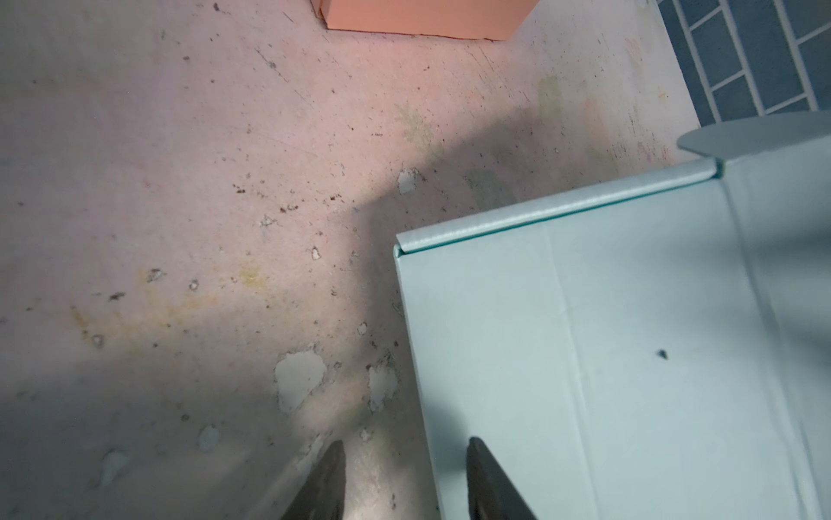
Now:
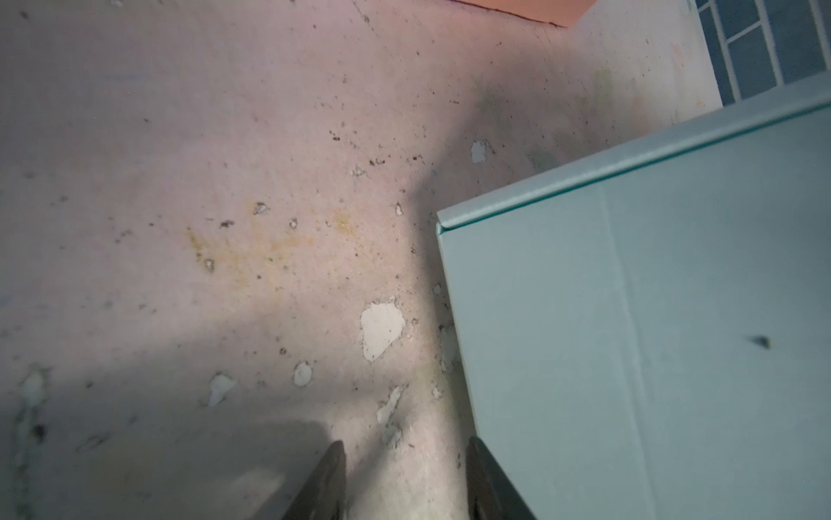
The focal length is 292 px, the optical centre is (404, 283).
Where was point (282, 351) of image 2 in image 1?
[184, 418]
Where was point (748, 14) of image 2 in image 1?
[708, 0]
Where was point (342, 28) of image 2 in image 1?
[244, 78]
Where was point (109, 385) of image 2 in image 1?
out of view
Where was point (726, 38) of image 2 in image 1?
[688, 25]
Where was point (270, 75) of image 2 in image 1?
[162, 137]
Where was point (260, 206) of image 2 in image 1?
[155, 272]
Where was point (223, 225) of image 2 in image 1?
[113, 298]
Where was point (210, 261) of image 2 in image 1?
[99, 337]
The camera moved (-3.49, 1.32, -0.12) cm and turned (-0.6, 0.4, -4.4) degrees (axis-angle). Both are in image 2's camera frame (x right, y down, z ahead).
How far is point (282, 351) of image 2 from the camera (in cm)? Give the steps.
Same point in image 1: (184, 418)
Lens distortion: small, but non-square pixels can throw off triangulation
Depth: about 9.5 cm
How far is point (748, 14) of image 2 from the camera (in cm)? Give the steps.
Same point in image 1: (708, 0)
Lens distortion: small, but non-square pixels can throw off triangulation
Depth: about 43.7 cm
